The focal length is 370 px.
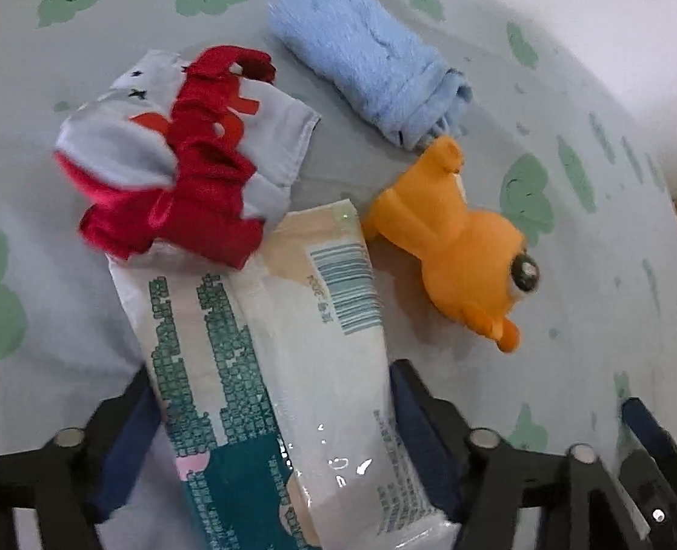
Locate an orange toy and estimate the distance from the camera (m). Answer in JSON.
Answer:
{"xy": [458, 243], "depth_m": 0.127}

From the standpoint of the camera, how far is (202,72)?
0.399 feet

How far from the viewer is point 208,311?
107 mm

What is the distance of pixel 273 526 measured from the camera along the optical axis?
88 millimetres

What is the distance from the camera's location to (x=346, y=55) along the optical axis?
16.1cm

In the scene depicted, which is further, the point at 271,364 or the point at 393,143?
the point at 393,143

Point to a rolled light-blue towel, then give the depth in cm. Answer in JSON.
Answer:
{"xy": [361, 49], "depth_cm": 16.0}

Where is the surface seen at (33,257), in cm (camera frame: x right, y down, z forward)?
(-11.4, -0.6, 10.6)

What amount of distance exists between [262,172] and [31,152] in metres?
0.109

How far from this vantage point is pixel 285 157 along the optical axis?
0.433 ft

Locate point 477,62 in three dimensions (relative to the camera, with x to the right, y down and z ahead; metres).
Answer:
(0.120, -0.167, 0.251)

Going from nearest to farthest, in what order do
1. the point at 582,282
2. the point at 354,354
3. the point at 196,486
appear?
the point at 196,486, the point at 354,354, the point at 582,282

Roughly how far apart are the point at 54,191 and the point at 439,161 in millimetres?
150

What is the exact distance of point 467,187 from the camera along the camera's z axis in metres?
0.192

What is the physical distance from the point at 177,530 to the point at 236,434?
0.051 meters

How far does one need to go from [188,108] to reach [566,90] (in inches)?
15.17

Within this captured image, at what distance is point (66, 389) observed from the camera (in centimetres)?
9.8

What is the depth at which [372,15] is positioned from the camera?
165 mm

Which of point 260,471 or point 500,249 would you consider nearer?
point 260,471
